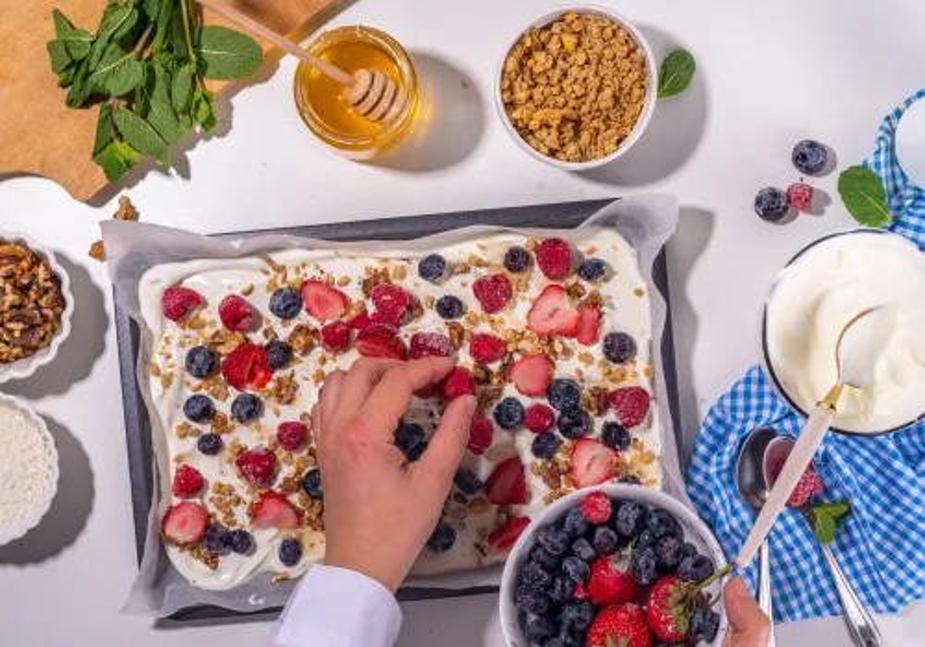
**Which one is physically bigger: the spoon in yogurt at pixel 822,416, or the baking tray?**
the baking tray

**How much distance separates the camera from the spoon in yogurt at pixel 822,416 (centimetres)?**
The depth is 80.2 cm.

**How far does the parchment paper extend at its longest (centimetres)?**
My estimate is 30.3 cm.

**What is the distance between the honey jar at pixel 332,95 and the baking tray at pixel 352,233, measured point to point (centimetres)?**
They're about 8.1 cm apart.

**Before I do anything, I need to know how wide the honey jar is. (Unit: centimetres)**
Best guess: 6.7 cm.

